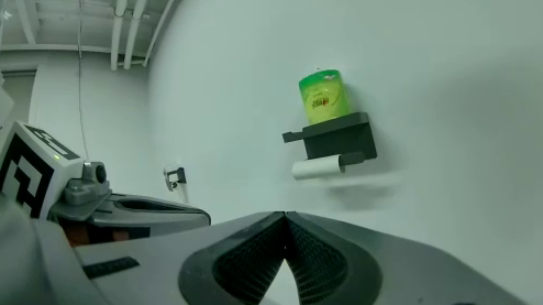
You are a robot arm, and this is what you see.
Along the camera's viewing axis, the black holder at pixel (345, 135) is 360 millimetres out.
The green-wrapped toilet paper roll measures 80 millimetres across.
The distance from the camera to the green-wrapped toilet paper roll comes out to 297 millimetres.
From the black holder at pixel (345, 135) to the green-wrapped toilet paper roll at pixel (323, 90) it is 126 millimetres.
